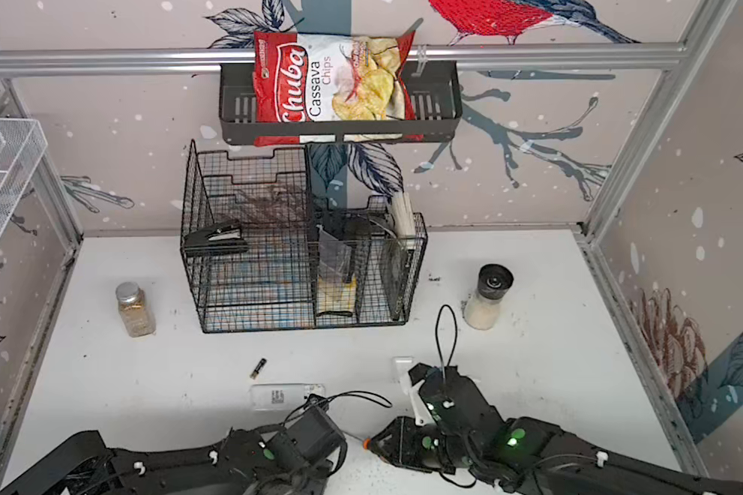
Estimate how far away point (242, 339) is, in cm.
106.1
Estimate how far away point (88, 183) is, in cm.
117.3
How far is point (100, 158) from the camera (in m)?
1.123
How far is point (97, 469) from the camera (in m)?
0.484
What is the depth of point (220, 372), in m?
1.015
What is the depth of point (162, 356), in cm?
103.1
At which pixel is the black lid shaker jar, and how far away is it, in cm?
(483, 310), 103.7 cm
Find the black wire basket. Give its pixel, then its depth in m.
(250, 245), 0.895 m
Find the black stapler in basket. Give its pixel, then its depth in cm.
(213, 241), 91.1 cm
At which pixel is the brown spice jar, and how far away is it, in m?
(133, 303), 0.992 m
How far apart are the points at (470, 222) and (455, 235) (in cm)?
6.8
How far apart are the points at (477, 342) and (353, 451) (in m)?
0.334
